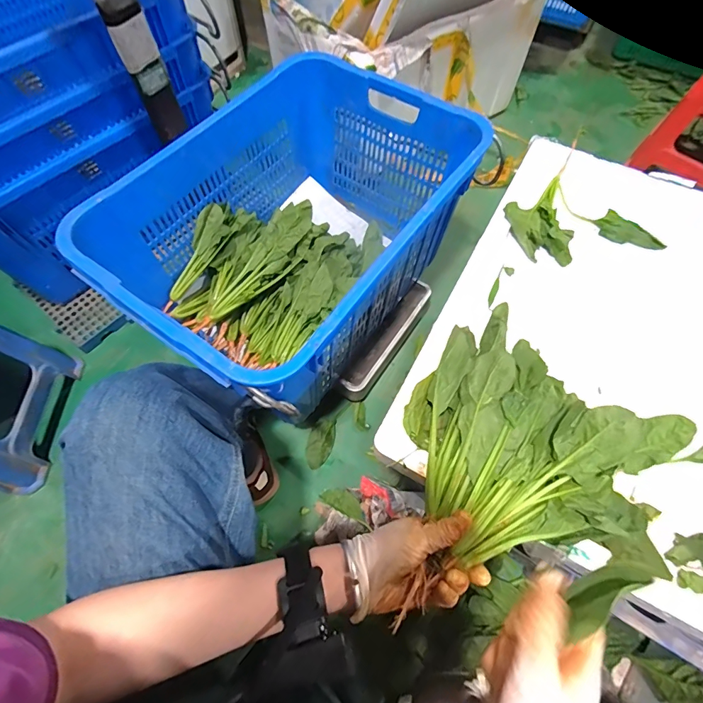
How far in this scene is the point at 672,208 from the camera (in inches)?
24.02

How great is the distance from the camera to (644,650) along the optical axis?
2.130ft

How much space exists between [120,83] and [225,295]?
0.395 meters

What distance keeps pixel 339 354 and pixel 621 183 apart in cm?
52.5

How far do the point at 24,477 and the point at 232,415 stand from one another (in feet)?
1.574

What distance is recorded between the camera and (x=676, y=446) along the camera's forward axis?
0.404 metres

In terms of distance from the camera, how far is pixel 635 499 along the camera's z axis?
0.444m

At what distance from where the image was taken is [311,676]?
1.009 feet

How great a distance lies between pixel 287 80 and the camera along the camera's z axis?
28.71 inches

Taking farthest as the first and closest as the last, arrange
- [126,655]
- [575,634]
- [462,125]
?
[462,125], [126,655], [575,634]

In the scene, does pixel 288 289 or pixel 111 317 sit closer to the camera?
pixel 288 289

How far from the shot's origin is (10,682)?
212 mm

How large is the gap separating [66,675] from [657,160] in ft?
4.876

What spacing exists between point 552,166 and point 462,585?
61.8 cm

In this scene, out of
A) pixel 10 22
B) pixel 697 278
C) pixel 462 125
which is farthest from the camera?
pixel 10 22

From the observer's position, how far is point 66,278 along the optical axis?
0.861 meters

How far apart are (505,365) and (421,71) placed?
848mm

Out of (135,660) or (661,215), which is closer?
(135,660)

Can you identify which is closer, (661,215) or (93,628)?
(93,628)

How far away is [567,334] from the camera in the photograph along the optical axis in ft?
1.819

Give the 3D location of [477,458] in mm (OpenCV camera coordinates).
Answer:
(130, 110, 410)

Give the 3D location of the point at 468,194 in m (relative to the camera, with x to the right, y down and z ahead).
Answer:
(0.271, -0.365, 0.922)

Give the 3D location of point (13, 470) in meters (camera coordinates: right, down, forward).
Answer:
(-0.614, 0.215, 0.720)
